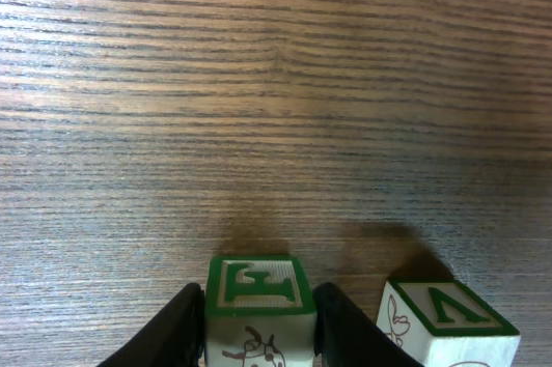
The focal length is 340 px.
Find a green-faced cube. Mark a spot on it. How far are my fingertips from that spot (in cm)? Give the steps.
Where the fingertips would meet: at (260, 300), depth ≈ 9.5 cm
Green-faced cube: at (258, 299), depth ≈ 9.0 cm
Forward = object depth - fingertip depth = 9.0 - 9.5 = -0.5 cm
Right of the fingertips ≈ 0.0 cm
Down from the fingertips ≈ -0.2 cm
Straight-line distance = sqrt(forward^2 + right^2 + down^2) = sqrt((-0.5)^2 + 0.0^2 + (-0.2)^2) = 0.5 cm
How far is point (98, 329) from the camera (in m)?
0.116
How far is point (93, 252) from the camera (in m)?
0.108
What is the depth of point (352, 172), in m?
0.109
